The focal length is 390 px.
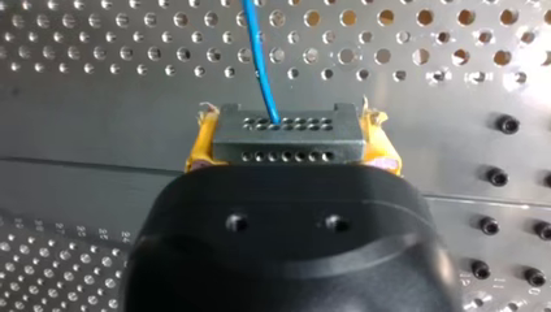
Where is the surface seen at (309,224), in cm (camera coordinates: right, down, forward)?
(0.6, 1.1, 6.9)

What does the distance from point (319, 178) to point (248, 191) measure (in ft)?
0.048

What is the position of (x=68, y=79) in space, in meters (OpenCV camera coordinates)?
(-0.142, -0.055, 0.269)

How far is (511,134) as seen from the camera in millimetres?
214

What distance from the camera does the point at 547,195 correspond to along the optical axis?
0.218m

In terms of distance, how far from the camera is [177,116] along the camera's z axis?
258 millimetres

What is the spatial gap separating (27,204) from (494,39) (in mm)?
345

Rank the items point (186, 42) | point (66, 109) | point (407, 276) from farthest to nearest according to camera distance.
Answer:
point (66, 109)
point (186, 42)
point (407, 276)

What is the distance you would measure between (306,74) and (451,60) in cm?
7.9

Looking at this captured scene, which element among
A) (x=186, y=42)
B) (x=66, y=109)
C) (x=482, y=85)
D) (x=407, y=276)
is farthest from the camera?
(x=66, y=109)

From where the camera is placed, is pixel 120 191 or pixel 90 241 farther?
pixel 90 241

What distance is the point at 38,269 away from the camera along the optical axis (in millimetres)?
333

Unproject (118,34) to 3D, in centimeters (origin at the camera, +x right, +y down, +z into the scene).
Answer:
(-9.9, -8.0, 24.9)

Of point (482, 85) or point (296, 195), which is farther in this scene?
point (482, 85)

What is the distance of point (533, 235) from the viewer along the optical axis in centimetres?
22.7

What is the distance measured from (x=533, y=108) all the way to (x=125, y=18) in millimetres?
242

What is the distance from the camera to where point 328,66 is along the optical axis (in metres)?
0.225

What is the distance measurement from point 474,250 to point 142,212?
0.226m

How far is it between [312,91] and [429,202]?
97 mm

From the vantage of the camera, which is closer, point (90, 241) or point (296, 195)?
point (296, 195)

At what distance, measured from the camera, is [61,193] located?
301 millimetres

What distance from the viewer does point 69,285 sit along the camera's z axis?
329 millimetres

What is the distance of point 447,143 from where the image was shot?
22.3cm
